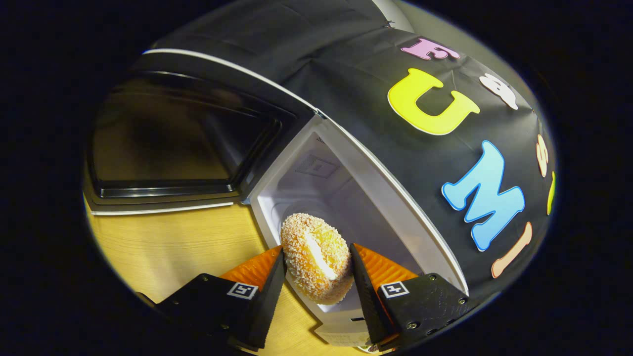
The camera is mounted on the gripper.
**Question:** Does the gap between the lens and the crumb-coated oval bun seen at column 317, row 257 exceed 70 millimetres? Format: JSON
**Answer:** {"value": true}

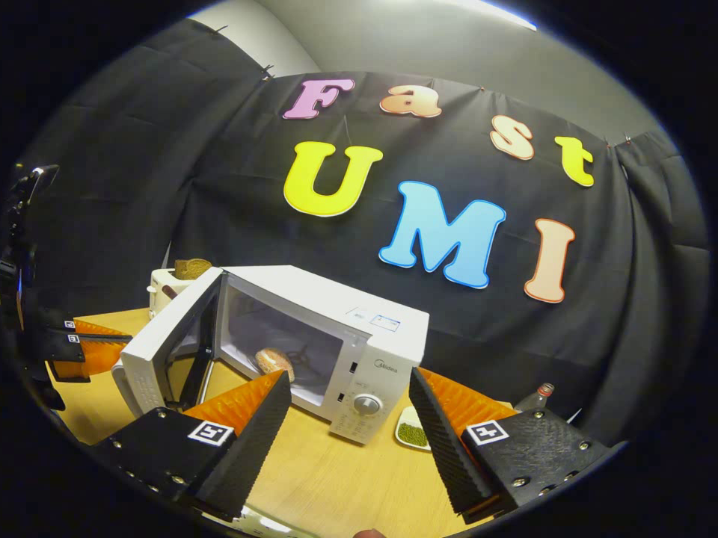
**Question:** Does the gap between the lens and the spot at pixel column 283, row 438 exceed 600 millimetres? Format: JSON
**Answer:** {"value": false}

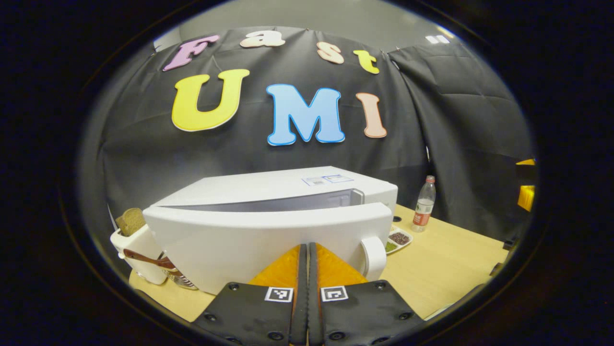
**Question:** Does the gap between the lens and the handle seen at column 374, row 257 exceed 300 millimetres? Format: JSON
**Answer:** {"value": false}

